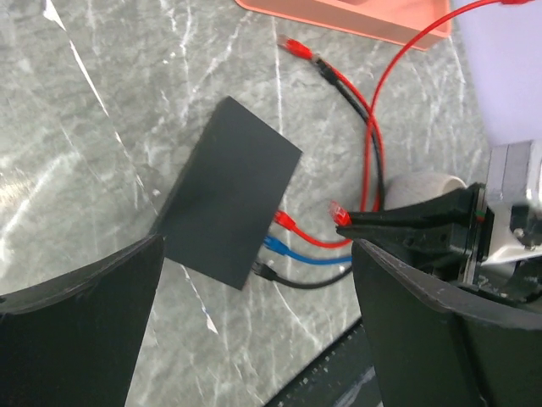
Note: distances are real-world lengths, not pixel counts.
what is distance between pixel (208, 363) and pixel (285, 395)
11.0 centimeters

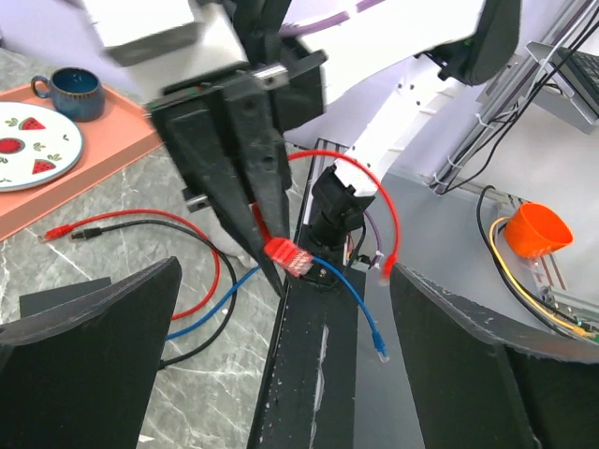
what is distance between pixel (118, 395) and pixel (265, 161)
14.1 centimeters

